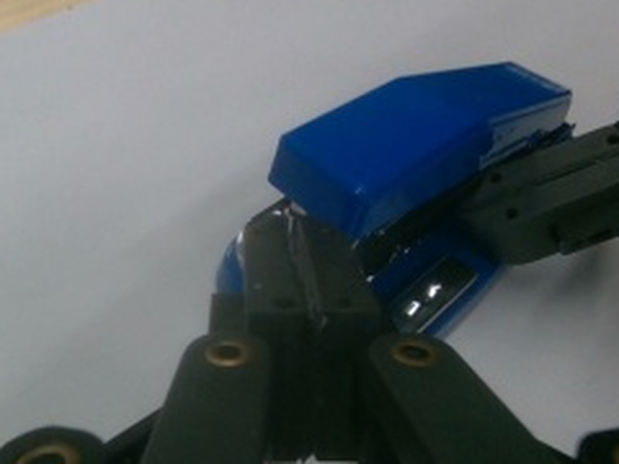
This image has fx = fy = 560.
camera-to-stapler near column 424, row 145 distance: 0.12m
depth at pixel column 481, row 364: 0.15m
camera-to-pixel column 259, row 341 distance: 0.07m
pixel column 488, row 282 distance from viewpoint: 0.16m
d(pixel column 481, row 364, the stapler near column 424, row 145): 0.07m
nearer the camera, pixel column 460, row 161 or pixel column 184, row 413: Pixel column 184, row 413
farther target (pixel column 210, row 140, pixel column 486, row 406): Pixel column 210, row 140
